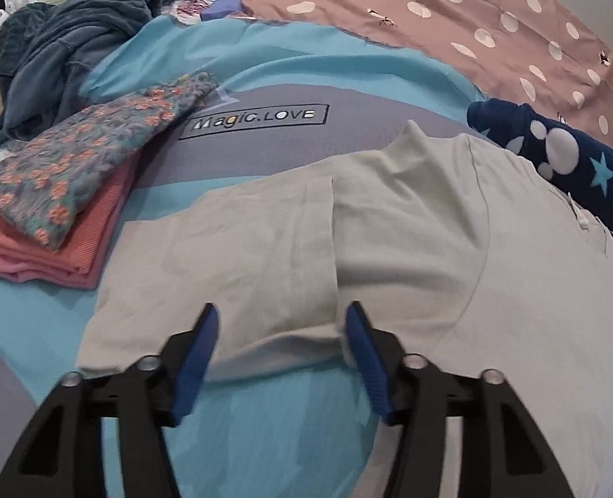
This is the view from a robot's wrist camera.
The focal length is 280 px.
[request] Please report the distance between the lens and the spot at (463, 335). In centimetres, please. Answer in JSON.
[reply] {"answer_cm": 11.2}
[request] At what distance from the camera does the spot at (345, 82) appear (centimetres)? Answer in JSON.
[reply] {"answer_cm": 33.3}
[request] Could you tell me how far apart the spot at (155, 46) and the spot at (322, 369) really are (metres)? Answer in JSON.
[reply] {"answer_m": 0.563}
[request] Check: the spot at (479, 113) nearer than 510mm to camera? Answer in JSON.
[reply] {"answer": true}
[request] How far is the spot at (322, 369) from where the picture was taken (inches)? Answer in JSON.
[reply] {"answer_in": 4.7}
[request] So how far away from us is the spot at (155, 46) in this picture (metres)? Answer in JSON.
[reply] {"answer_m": 0.361}
